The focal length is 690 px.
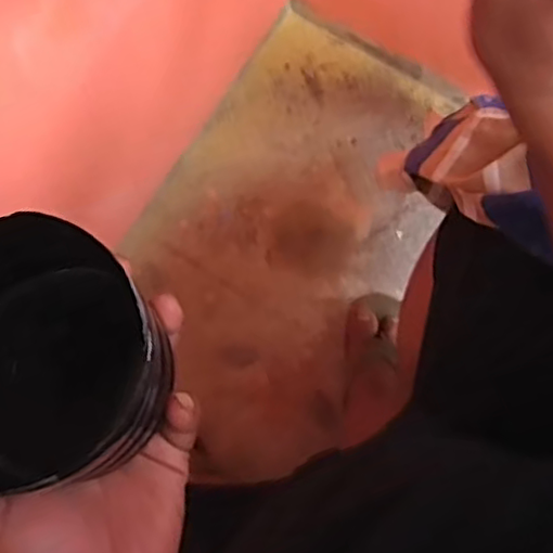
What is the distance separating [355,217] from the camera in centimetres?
89.2

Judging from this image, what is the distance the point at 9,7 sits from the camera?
392 mm

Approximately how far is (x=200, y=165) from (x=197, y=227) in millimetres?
87

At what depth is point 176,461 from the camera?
1.117 ft

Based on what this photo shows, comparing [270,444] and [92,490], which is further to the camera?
[270,444]

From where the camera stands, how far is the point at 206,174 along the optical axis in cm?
90.2

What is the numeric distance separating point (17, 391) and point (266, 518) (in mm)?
167

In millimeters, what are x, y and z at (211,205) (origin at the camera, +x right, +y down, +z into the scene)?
(-85, -95, 890)

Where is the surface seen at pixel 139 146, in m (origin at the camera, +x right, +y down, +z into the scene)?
(-0.147, -0.139, 0.716)

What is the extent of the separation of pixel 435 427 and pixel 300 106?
59.3 centimetres

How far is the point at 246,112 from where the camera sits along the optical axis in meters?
0.92

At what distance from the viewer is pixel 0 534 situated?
289 mm

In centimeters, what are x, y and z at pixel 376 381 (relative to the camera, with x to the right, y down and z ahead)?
(10.7, 10.7, 77.6)

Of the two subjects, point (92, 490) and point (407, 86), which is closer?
point (92, 490)

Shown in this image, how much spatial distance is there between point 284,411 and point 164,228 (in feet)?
0.88

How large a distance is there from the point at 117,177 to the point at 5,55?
0.28 meters

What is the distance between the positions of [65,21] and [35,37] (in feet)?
0.09

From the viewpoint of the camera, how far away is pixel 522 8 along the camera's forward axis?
0.30m

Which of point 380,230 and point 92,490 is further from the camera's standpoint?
point 380,230

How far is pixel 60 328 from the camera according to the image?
334 mm

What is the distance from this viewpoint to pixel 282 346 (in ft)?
2.87
